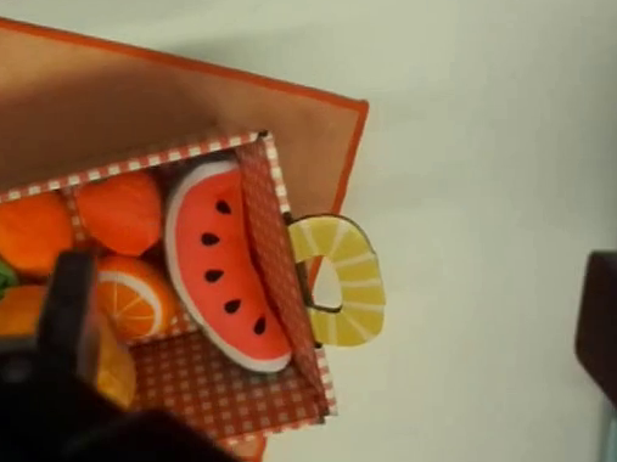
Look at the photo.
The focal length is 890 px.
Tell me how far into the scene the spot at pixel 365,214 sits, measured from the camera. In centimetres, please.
About 59.6 cm

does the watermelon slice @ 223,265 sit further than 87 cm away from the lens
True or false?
False

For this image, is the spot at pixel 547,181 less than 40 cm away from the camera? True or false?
False

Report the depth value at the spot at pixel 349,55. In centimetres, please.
About 55.2 cm

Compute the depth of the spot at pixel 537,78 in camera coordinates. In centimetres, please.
About 57.9 cm

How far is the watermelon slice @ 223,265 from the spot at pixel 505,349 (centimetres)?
About 24.3 cm

